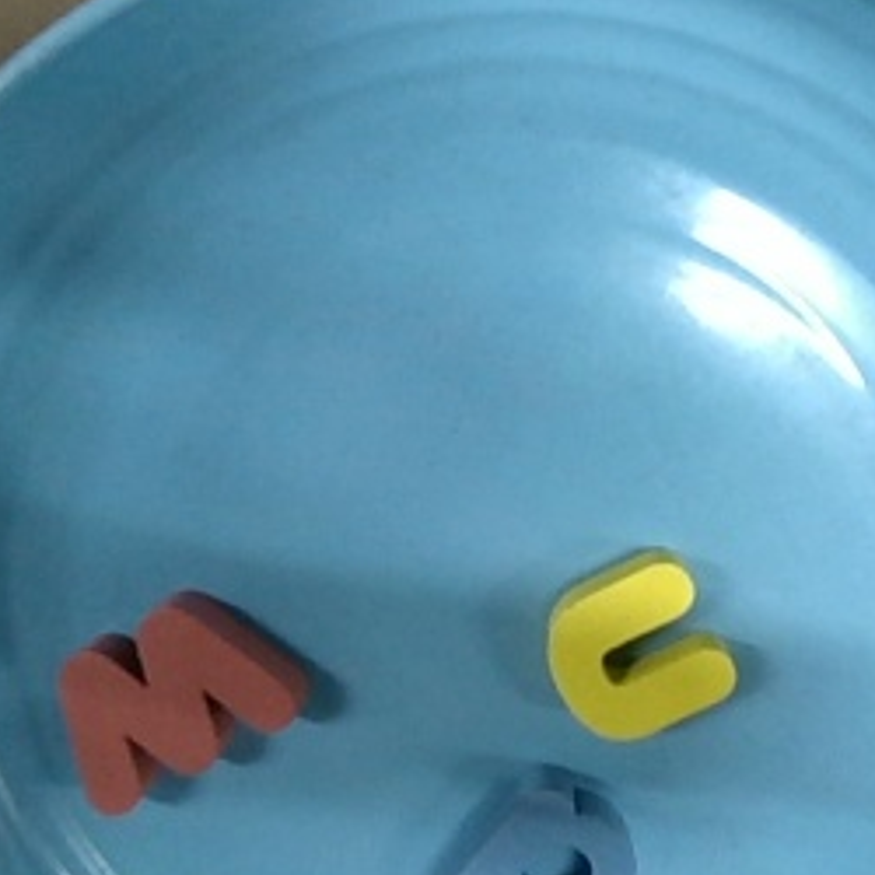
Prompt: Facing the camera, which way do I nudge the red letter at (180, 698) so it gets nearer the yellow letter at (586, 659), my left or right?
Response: left

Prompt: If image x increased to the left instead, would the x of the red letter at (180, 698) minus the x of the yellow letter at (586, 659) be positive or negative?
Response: positive

